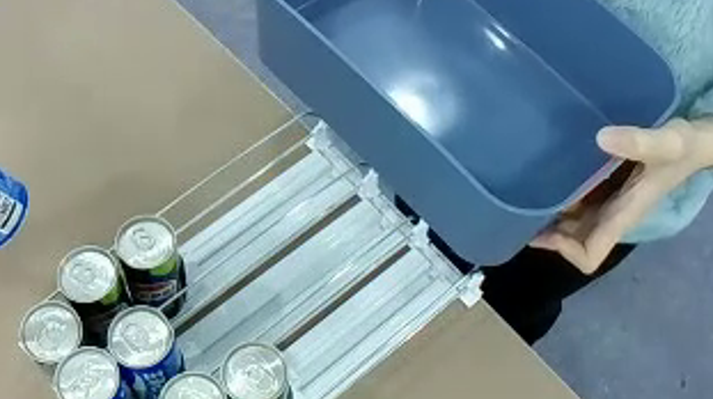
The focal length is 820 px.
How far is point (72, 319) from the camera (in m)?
0.645
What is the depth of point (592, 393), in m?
1.742
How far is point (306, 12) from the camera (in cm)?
65.7
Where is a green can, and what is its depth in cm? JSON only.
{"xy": [255, 372], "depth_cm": 62.0}
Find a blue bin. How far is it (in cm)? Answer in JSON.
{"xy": [452, 56], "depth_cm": 67.2}
